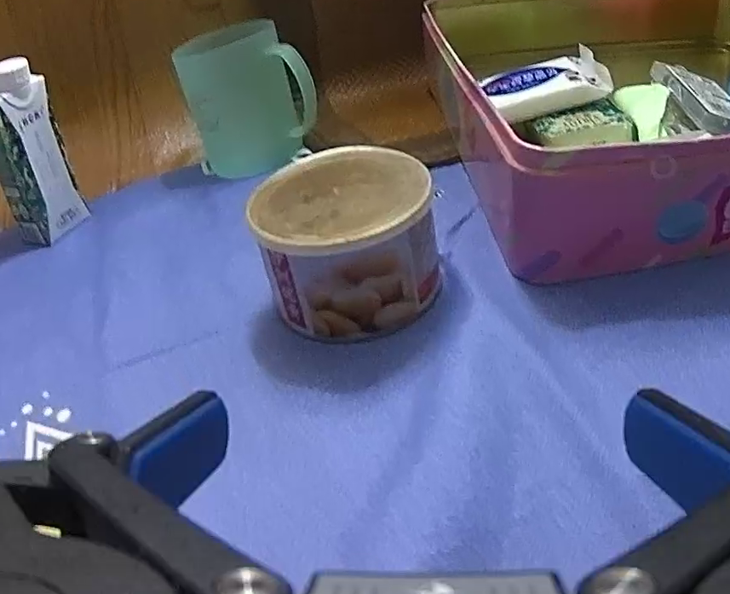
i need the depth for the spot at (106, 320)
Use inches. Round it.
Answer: Roughly 12 inches from the viewpoint.
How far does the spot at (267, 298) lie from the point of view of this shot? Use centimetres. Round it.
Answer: About 30 centimetres.
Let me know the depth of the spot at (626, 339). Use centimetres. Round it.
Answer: Maybe 24 centimetres.
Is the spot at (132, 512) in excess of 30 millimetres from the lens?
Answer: yes
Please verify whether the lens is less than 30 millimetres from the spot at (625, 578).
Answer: no
